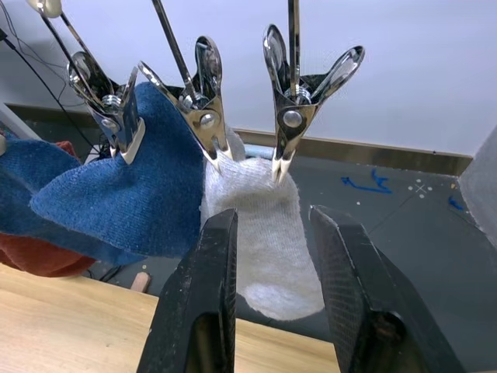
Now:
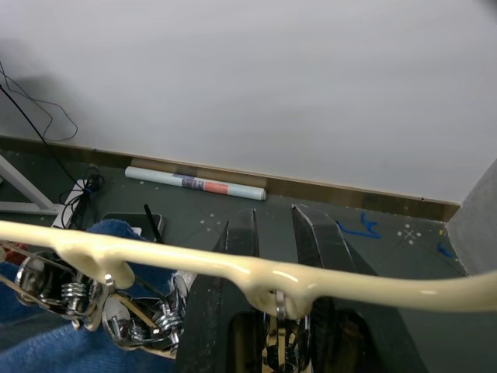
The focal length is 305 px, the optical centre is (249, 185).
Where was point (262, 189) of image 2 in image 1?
[273, 149]
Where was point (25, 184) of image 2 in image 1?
hidden
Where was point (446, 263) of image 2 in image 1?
[457, 215]
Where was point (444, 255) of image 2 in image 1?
[455, 208]
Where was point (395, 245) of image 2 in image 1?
[406, 200]
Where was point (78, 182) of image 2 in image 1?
[95, 146]
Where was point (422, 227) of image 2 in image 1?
[434, 181]
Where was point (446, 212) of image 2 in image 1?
[458, 166]
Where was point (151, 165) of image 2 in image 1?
hidden
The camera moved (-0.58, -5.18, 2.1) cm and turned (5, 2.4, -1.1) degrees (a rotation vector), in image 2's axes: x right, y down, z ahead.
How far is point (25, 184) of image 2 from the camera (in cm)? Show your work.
Match in image 1: hidden, so can't triangulate
Depth ≈ 102.5 cm
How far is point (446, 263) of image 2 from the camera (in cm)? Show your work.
Match in image 1: (457, 215)
Lens distortion: small
With the camera's turn undone = (457, 215) rotated by (-5, -2.4, 1.1) degrees = (440, 245)
Disparity in y = 245 − 263 = -18 px
Pixels from centre = 245 − 185 = 60 px
Depth = (focal length × move down − pixels from centre × move ahead) / disparity = (305 × (-5.18) − 60 × 2.1) / (-18) = (-1579.9 − 126) / (-18) = -1705.9 / (-18) = 94.8 cm
